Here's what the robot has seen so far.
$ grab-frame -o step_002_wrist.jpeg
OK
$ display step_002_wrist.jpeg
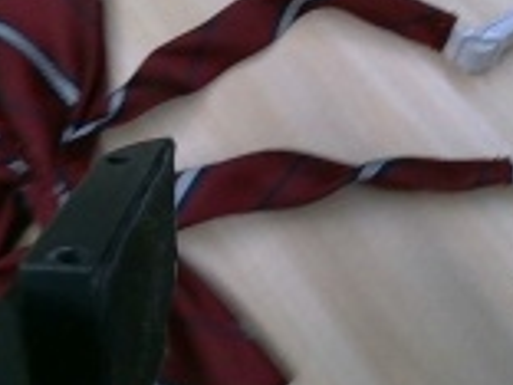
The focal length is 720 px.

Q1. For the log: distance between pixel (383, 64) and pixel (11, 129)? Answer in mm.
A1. approx 98 mm

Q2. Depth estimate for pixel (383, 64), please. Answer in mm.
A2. About 184 mm.

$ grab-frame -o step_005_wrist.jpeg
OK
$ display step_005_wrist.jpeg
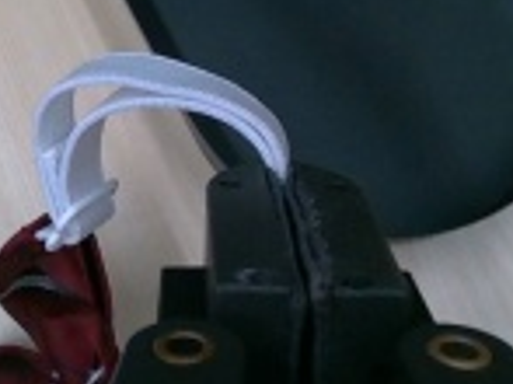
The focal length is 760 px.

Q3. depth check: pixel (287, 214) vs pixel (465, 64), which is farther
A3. Pixel (465, 64) is farther.

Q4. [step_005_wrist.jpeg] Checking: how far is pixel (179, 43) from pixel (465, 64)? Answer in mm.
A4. About 112 mm.

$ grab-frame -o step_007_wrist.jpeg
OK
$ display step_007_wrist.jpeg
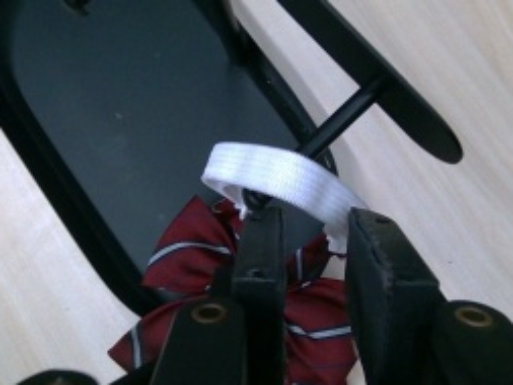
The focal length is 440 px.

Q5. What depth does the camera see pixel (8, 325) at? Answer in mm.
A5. I'd say 289 mm.

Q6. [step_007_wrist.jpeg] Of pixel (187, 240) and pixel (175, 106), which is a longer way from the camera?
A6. Pixel (175, 106) is further away.

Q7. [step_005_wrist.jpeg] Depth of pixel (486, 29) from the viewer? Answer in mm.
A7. Looks like 304 mm.

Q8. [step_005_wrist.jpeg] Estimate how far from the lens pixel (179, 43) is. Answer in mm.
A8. Close to 296 mm.

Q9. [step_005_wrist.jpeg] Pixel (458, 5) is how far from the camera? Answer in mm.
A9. Estimated at 305 mm.

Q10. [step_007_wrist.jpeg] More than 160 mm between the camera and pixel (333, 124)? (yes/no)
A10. No.

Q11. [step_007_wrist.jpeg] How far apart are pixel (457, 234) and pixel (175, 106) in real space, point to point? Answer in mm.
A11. My estimate is 199 mm.

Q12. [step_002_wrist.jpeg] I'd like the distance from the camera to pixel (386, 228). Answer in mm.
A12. About 177 mm from the camera.

